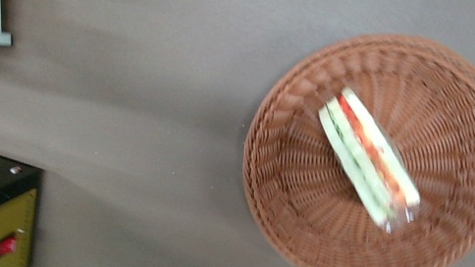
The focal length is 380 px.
Edge to edge, how wide is the basket? (in cm) 29.1 cm
How far is the basket at (283, 227) from the sandwich at (369, 160)? (in cm) 14.7 cm
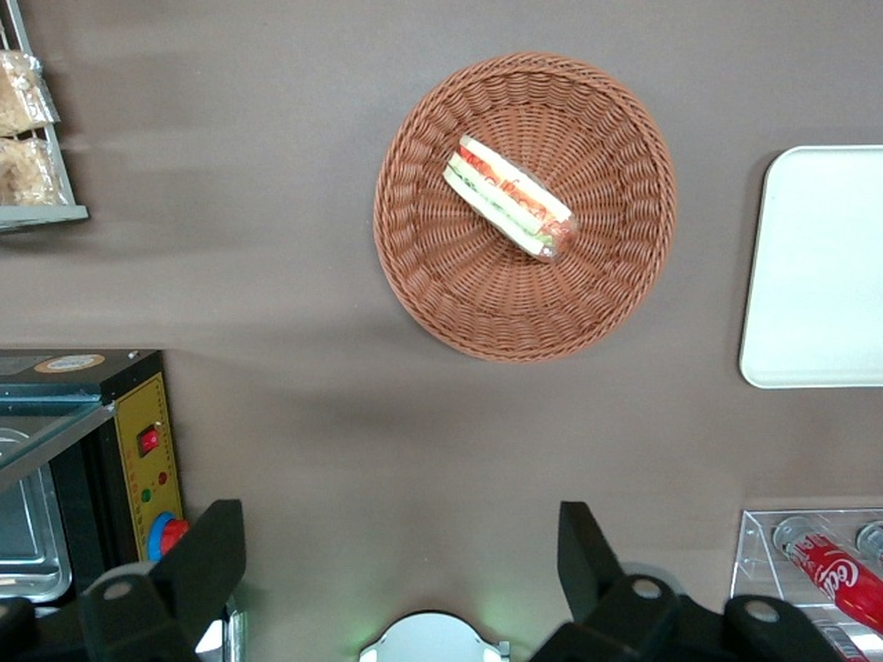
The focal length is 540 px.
Edge to edge, how wide is the round reddish-brown basket? (in cm) 29.1 cm
How far is the round reddish-brown basket at (415, 264) from the sandwich at (509, 197)? (in cm) 13.2 cm
